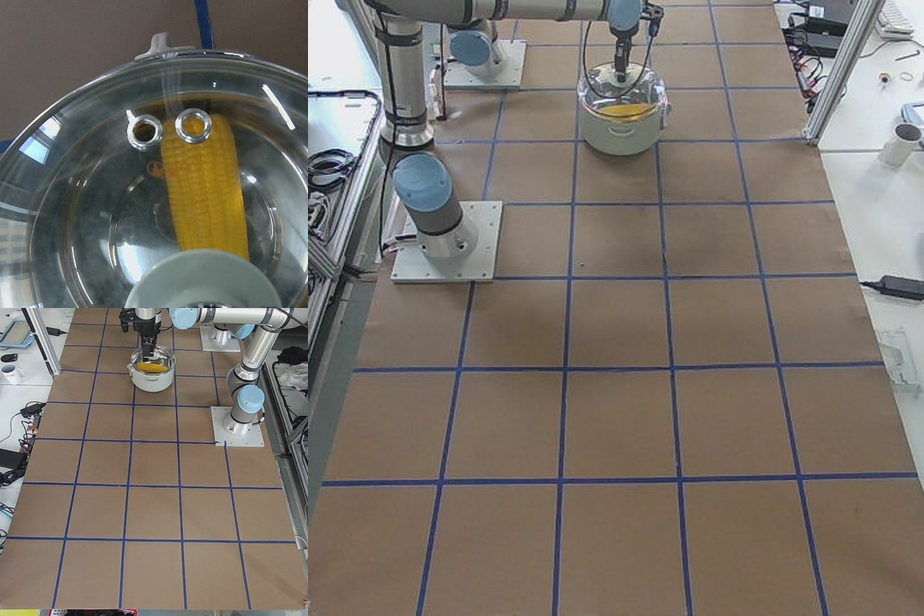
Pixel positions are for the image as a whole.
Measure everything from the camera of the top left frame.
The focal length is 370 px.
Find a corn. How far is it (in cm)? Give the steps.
Location: (206, 192)
Opposite edges: (169, 196), (241, 185)
Span in pixels = √((241 - 169)² + (196 - 185)²) = 73 px
Actual span ≈ 4.7 cm
Depth = focal length · actual span / span in pixels = 370 · 4.7 / 73 = 23.8 cm
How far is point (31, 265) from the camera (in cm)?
21.5
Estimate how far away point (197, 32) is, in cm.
30.6
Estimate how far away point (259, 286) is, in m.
0.16
